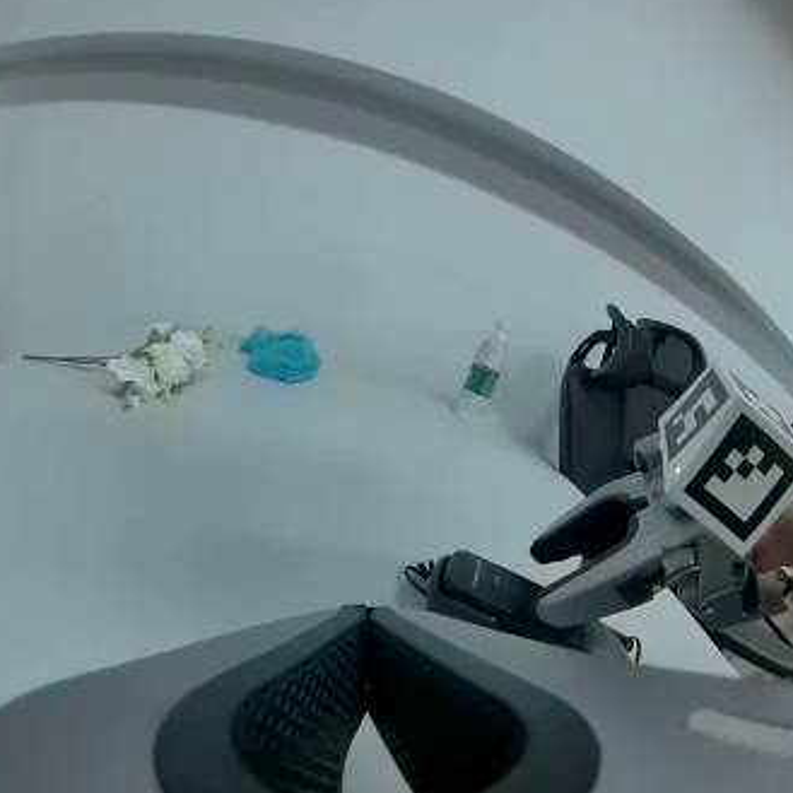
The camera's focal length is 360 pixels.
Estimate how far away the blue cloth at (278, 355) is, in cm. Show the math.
True size ~ 14.9 cm
Edge pixels: (246, 353), (318, 359)
Size in pixels = sqrt((318 - 246)**2 + (359 - 353)**2) = 72 px
Depth = focal length * true size / size in pixels = 360 * 14.9 / 72 = 74.5 cm
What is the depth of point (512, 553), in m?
0.39
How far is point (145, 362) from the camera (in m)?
0.44
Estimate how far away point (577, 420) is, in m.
0.63
